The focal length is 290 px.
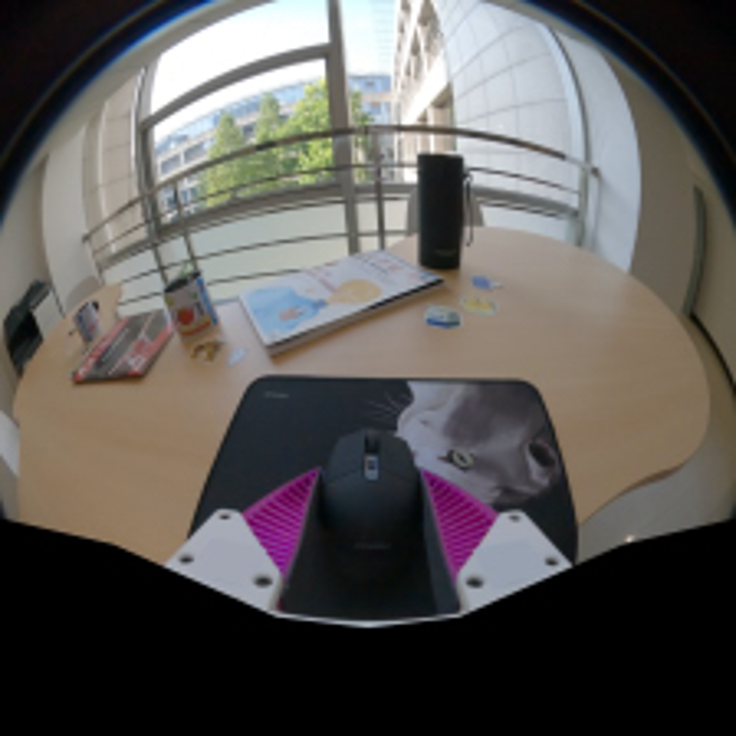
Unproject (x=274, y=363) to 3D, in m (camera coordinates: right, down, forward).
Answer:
(-0.107, -0.005, 0.315)

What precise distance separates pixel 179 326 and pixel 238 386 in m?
0.169

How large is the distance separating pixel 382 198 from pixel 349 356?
1396 mm

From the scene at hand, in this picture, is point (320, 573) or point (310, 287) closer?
point (320, 573)

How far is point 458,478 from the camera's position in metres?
0.196

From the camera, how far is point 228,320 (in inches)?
15.76

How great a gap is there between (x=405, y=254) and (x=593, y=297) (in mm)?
386

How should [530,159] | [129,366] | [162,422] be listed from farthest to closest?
[530,159] → [129,366] → [162,422]

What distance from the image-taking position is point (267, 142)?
1.151m

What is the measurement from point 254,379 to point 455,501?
0.250m

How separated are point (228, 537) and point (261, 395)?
0.681ft

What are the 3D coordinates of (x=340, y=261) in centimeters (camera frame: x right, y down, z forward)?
(-5.2, -19.5, 50.4)

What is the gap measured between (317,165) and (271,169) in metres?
0.277

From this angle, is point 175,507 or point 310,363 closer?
point 175,507

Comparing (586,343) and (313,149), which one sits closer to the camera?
(586,343)

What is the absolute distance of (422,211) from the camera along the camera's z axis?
1.414 ft

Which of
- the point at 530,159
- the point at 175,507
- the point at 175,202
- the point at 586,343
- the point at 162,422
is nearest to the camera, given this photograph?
the point at 175,507

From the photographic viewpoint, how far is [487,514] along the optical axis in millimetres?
98

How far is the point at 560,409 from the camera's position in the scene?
0.766 feet

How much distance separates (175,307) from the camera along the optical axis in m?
0.333

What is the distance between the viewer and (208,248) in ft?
5.266

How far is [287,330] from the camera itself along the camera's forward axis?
34.5cm

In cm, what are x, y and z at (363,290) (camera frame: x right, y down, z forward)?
(-0.8, -11.1, 40.8)
